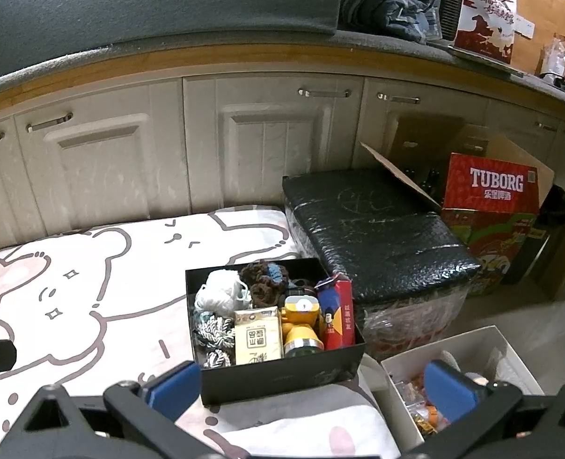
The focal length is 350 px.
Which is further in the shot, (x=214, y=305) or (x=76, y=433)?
(x=214, y=305)

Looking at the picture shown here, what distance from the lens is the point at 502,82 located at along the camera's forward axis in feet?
2.159

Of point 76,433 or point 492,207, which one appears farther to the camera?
point 492,207

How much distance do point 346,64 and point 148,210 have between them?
0.491 meters

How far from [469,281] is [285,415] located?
0.341 metres

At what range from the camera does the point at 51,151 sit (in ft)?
1.871

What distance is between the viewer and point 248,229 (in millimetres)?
681

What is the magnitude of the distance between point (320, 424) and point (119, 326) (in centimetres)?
31.9

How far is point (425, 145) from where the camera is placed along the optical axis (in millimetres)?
744

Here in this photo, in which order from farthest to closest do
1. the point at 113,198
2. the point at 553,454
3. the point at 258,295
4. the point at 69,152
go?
the point at 113,198 → the point at 69,152 → the point at 258,295 → the point at 553,454

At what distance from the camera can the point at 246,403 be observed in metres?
0.367

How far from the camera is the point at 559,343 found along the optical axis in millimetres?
641

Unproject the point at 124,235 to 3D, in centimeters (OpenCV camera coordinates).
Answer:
(-31.9, 0.3, 65.6)

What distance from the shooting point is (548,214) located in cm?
64.2

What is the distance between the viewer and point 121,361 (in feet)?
1.339

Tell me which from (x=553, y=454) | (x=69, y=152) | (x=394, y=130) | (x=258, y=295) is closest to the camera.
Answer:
(x=553, y=454)

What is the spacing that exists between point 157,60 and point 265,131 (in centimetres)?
25.7

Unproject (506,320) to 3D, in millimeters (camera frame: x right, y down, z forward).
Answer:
(549, 210, 708)

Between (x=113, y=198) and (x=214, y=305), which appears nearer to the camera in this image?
(x=214, y=305)

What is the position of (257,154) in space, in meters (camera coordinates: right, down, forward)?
(-0.051, -0.152, 0.695)

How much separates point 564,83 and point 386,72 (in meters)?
1.166

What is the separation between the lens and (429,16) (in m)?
0.731

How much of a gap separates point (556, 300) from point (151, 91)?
113.9 cm
